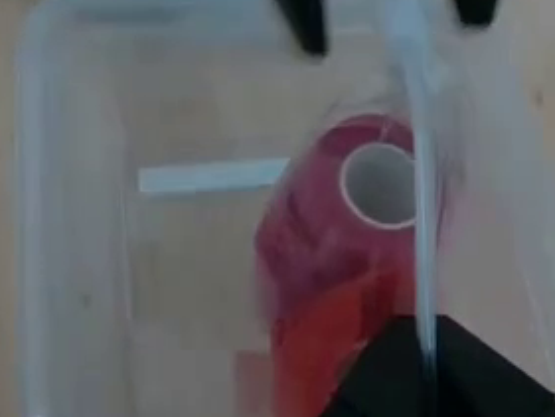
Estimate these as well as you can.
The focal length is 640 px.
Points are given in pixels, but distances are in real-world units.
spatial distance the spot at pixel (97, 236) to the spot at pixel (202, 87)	8.4 centimeters
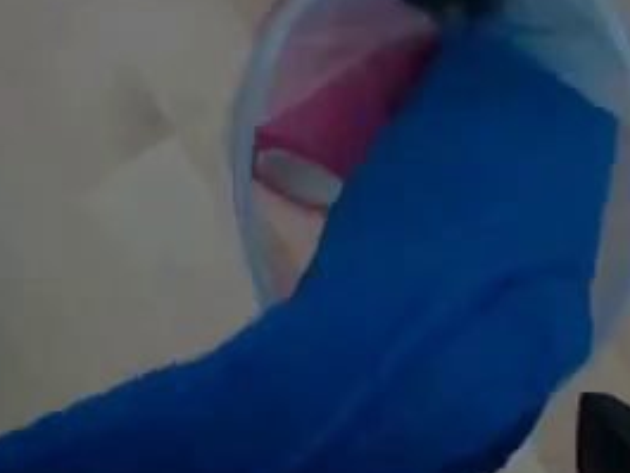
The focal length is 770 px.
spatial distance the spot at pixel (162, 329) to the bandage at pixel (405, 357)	19.4 centimeters
